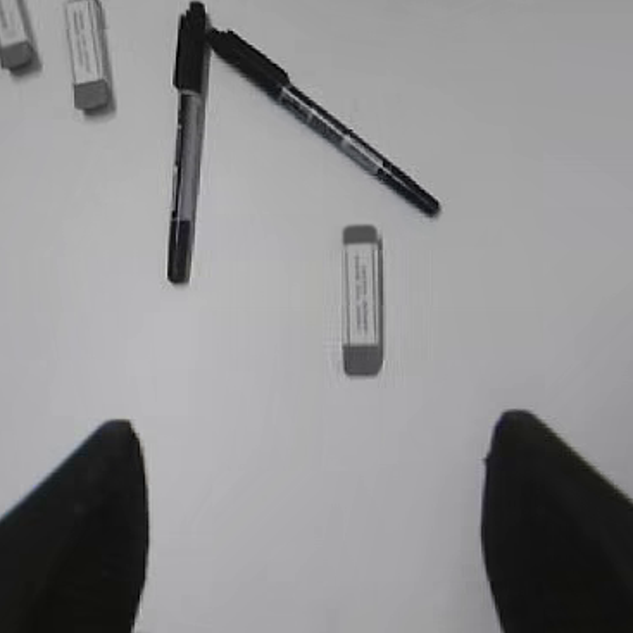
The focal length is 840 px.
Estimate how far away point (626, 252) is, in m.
0.376
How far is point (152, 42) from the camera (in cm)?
41.9
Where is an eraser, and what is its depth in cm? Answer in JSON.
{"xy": [363, 299], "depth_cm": 36.7}
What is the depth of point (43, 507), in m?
0.091
